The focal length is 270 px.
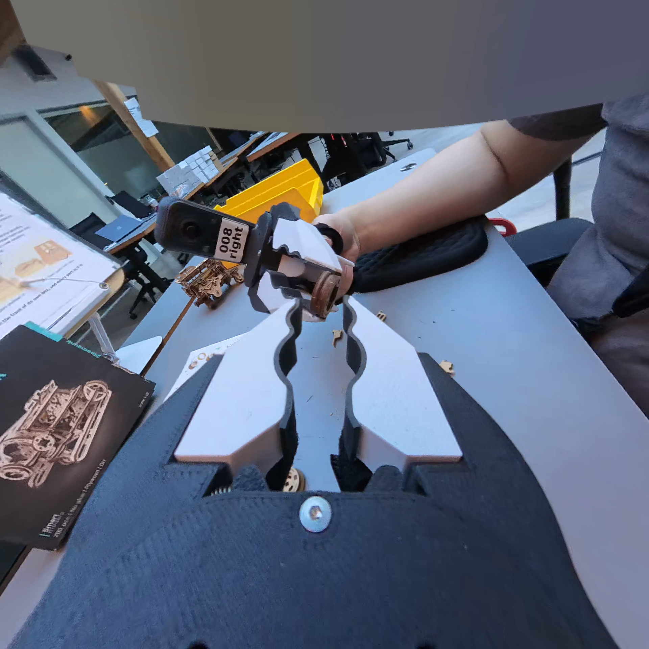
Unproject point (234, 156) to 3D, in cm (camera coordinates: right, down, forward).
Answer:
(-131.4, -243.8, 395.6)

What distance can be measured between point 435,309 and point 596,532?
199 mm

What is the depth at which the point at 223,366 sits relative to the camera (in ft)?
0.294

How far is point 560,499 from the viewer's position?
157 mm

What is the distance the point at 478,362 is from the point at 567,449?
0.080 m

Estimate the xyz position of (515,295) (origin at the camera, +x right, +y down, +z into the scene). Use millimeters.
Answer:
(185, -28, 264)

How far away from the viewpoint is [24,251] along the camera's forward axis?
411 millimetres

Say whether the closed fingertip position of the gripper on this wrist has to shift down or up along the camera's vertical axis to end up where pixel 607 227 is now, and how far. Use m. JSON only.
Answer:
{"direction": "up", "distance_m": 0.070}

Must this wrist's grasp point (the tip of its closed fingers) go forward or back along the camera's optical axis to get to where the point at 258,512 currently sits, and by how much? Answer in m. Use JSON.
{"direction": "back", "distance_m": 0.102}

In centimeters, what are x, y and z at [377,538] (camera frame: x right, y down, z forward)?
(0.9, 3.7, 4.7)

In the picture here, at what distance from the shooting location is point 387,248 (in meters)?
0.392

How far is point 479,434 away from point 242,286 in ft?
1.781

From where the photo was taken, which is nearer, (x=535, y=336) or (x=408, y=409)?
(x=408, y=409)

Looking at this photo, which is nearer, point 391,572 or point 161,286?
point 391,572

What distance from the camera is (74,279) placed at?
1.433ft

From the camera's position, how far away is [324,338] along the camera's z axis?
1.118 feet

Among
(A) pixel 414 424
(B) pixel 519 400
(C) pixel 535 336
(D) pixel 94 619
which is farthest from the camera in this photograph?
(C) pixel 535 336

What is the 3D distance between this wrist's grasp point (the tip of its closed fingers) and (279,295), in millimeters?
60

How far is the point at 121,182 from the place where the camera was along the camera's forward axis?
4.969 m

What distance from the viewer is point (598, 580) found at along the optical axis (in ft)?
0.435

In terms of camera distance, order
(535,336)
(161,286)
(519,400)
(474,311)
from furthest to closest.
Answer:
(161,286), (474,311), (535,336), (519,400)

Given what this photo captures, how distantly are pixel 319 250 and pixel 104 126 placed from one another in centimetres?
707.7

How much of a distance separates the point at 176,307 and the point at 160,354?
17.7cm

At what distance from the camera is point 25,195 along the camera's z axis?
140.06 inches

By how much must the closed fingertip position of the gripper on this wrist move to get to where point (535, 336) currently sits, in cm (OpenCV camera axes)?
(17.8, 2.4, 7.6)

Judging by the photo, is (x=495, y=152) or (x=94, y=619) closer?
(x=94, y=619)
